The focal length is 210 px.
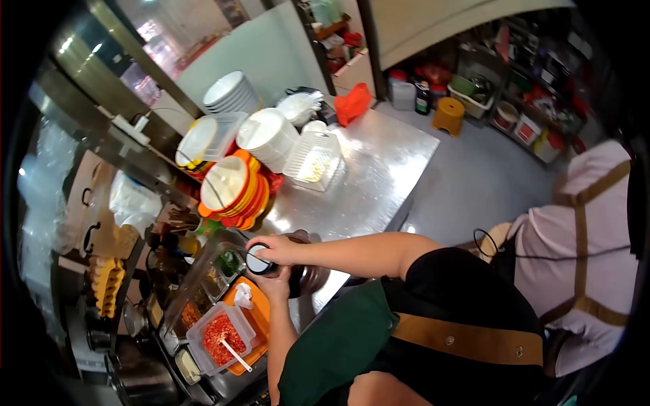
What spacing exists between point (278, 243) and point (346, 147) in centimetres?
51.3

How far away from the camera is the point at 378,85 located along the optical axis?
163.3 centimetres

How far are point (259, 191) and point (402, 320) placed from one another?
0.580m

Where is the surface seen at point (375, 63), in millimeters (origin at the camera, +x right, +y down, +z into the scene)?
(403, -1214, 1430)

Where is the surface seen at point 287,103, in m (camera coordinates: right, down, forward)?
(-0.180, -0.462, 0.835)

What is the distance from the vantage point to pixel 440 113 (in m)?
1.430

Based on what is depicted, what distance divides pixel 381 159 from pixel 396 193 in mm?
143

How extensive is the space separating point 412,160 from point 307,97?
1.641 ft

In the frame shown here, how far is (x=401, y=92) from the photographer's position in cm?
151.9

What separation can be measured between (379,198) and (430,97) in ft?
4.643

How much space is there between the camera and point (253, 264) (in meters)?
0.415

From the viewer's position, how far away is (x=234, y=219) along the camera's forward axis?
2.008 ft

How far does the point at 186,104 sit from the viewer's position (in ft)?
2.084

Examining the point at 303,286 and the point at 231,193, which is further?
the point at 231,193

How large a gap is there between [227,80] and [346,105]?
18.37 inches

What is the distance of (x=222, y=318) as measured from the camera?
556mm

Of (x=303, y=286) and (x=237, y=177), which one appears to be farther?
(x=237, y=177)

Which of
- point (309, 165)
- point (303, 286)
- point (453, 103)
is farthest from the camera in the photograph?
point (453, 103)

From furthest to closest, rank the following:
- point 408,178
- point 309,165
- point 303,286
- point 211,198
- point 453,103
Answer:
1. point 453,103
2. point 309,165
3. point 408,178
4. point 211,198
5. point 303,286

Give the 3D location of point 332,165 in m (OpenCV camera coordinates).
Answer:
(0.016, -0.137, 0.689)

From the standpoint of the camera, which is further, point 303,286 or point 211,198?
point 211,198

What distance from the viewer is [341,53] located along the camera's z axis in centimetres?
190.5

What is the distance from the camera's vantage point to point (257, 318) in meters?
0.614
